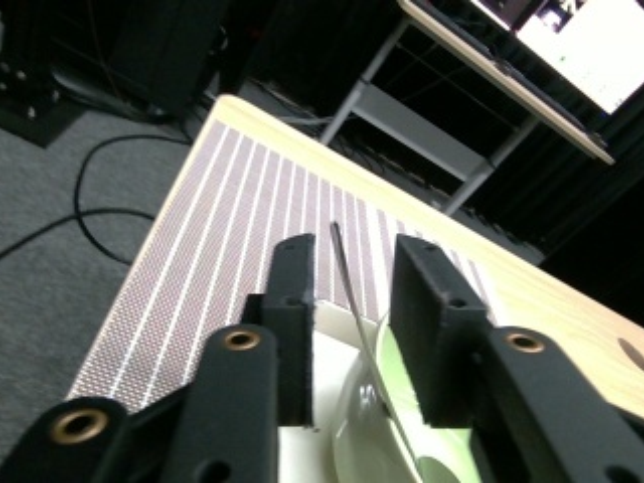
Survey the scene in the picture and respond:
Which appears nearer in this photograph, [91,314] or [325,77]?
[91,314]

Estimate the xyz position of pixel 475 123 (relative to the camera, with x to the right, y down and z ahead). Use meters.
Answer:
(0.777, -0.595, 2.211)

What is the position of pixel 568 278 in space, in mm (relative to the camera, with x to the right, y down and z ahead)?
(939, 142, 1670)

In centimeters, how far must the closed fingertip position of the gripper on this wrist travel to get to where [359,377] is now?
7.0

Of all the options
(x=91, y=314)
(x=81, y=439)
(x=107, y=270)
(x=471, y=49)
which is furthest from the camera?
(x=471, y=49)

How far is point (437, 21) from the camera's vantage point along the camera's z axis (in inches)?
59.96

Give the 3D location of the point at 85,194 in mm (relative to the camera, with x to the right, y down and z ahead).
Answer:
(-614, -123, 1121)

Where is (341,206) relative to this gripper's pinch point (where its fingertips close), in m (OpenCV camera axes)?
(0.008, -0.038, 0.264)

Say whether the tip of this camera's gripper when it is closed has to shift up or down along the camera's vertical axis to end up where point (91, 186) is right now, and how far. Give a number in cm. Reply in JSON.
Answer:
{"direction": "up", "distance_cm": 15.5}

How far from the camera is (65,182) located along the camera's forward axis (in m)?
1.11

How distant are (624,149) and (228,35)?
213.3 centimetres

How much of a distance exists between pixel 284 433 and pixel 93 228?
1.03m

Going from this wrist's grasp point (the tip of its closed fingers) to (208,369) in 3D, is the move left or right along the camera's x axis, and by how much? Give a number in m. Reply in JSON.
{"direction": "left", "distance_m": 0.024}

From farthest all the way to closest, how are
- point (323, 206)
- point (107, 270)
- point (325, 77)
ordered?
1. point (325, 77)
2. point (107, 270)
3. point (323, 206)

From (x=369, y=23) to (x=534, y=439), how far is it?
226.8 centimetres

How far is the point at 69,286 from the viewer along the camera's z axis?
3.020 feet

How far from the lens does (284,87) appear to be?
2276mm

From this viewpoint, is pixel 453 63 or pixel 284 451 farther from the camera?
pixel 453 63

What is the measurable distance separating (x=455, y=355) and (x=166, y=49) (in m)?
1.50

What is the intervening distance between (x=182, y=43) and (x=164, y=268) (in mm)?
1331

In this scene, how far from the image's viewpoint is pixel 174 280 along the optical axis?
8.76 inches

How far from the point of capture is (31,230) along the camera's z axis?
3.159ft

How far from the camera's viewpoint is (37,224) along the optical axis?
3.221ft

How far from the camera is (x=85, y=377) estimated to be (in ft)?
0.55

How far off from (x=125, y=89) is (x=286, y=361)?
1.58 metres

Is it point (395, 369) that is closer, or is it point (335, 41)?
point (395, 369)

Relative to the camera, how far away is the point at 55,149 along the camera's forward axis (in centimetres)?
117.0
